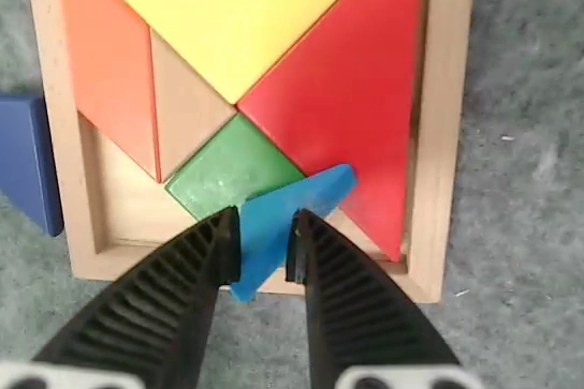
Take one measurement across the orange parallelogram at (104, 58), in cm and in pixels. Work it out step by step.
Physical size ≈ 2.8 cm
Opposite edges: (70, 64), (152, 52)
Size in the image = √((152 - 70)² + (64 - 52)²) = 83 px
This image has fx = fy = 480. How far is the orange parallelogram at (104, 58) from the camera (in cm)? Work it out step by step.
Distance from the camera = focal length · physical size / size in the image = 480 · 2.8 / 83 = 16.2 cm
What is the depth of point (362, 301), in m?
0.096
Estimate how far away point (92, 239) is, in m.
0.172
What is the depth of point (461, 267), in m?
0.161
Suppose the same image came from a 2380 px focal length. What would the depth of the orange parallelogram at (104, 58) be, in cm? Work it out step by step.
Distance from the camera = focal length · physical size / size in the image = 2380 · 2.8 / 83 = 80.3 cm
